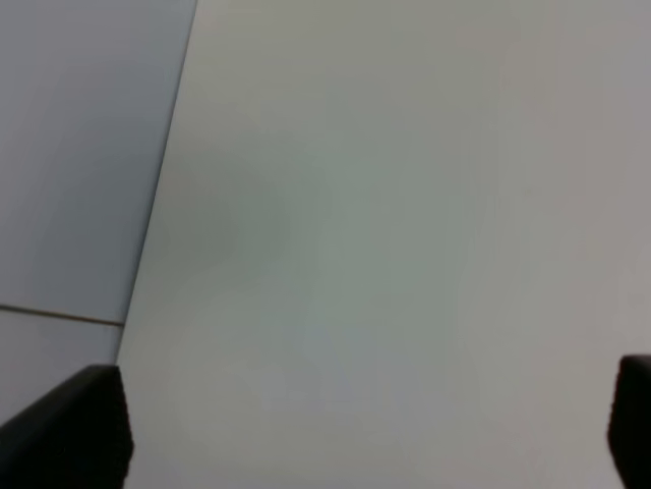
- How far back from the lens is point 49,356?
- 0.466m
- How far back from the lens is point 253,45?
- 0.496m
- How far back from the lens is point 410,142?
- 0.439m
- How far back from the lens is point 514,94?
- 0.429m
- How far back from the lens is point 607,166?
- 0.399m
